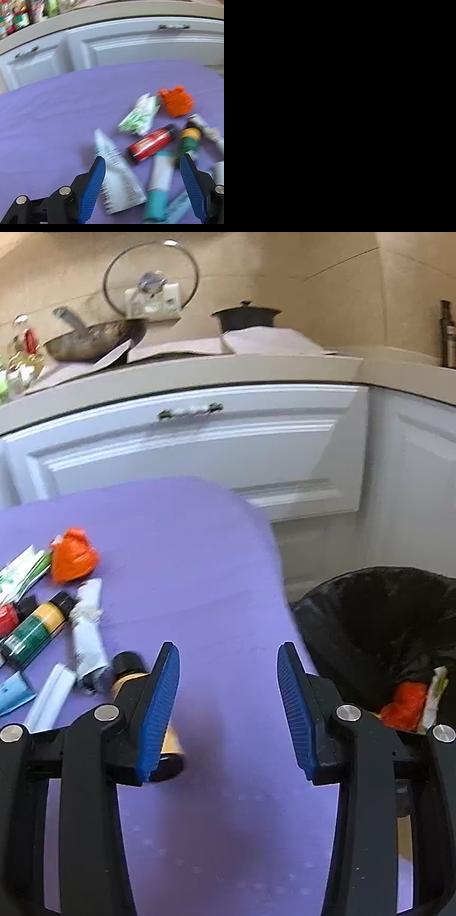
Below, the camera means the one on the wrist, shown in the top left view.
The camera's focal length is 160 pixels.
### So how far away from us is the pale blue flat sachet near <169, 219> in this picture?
Approx. 11.3 cm.

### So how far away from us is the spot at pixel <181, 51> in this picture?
Approx. 56.5 cm.

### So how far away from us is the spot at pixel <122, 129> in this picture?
Approx. 20.3 cm.

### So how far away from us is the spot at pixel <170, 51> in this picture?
Approx. 56.7 cm.

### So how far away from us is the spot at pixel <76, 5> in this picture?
Approx. 58.1 cm.

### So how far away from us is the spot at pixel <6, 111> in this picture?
Approx. 34.2 cm.

